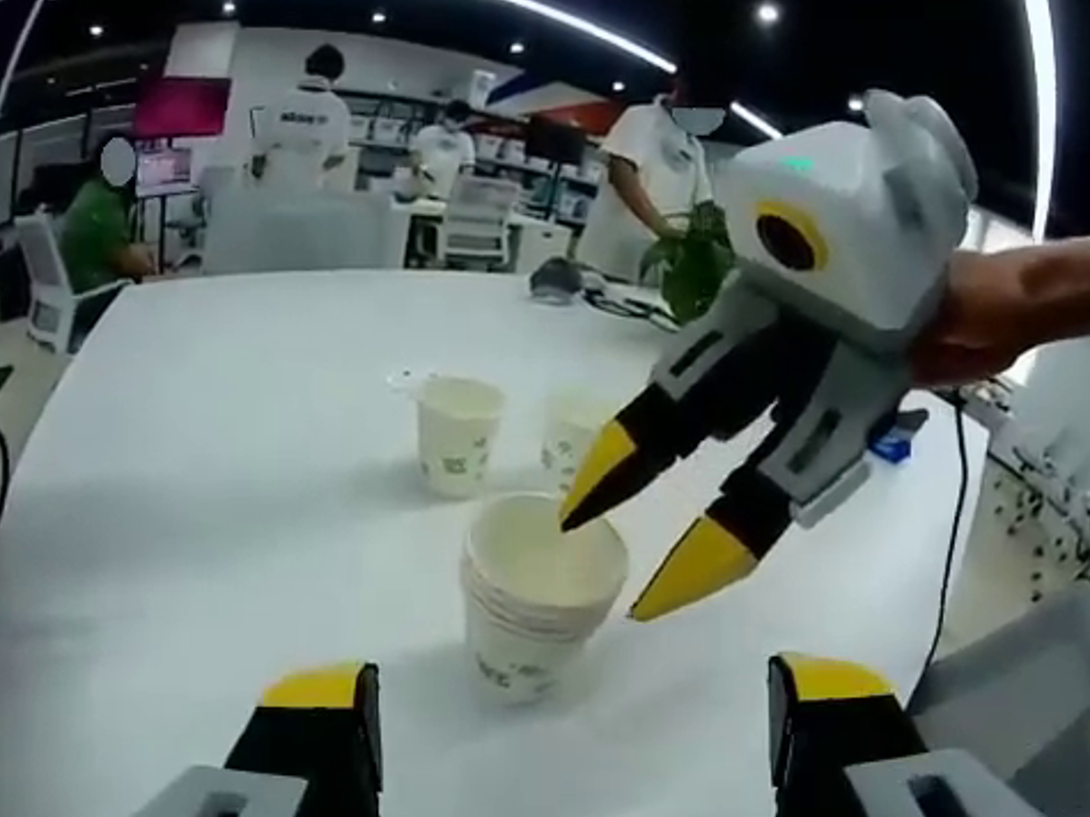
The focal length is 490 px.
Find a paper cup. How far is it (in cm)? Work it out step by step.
Position in the image: (574, 411)
Opposite edges: (543, 469), (586, 396)
Size in pixels = √((586 - 543)² + (469 - 396)²) = 85 px
True size ≈ 7.4 cm
Depth = focal length × true size / size in pixels = 490 × 7.4 / 85 = 42.7 cm
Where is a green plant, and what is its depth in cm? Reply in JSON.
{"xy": [691, 262], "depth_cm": 80.8}
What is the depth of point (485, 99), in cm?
446.7
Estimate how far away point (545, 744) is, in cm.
23.6
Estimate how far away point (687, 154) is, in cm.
137.4
